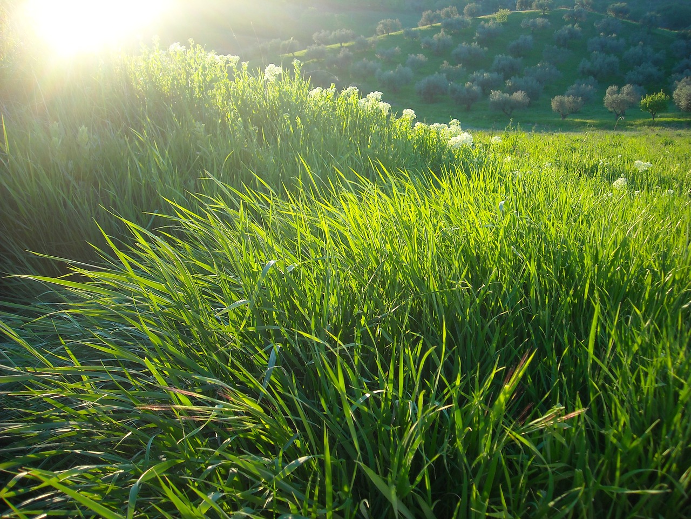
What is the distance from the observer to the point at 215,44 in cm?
5025

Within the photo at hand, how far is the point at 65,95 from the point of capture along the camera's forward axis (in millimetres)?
3107

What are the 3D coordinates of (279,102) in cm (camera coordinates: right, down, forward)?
(-59, -141, 358)

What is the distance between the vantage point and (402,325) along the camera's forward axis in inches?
49.1

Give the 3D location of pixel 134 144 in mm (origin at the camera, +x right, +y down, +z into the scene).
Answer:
(-1357, -738, 2562)

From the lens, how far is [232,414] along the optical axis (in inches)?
40.6

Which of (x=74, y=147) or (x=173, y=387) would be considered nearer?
(x=173, y=387)

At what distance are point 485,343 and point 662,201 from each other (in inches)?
94.9

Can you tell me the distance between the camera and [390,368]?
98cm

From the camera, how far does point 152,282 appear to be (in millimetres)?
1341

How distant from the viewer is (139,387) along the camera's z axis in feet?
3.73

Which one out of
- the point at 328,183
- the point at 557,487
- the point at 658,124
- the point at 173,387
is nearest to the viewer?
the point at 557,487

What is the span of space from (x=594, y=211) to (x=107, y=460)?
2394 millimetres

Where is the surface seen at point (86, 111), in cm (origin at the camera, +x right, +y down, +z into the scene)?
(-194, -111, 298)

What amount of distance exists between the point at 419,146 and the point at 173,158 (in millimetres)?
2289

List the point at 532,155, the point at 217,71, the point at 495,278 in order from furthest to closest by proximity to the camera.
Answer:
the point at 532,155 → the point at 217,71 → the point at 495,278

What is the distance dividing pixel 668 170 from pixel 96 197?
861 centimetres

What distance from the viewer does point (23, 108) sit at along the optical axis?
2947mm

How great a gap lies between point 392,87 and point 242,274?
54.1 m

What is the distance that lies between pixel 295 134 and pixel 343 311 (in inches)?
84.7

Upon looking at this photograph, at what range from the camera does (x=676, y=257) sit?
1.59m

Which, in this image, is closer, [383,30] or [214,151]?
[214,151]
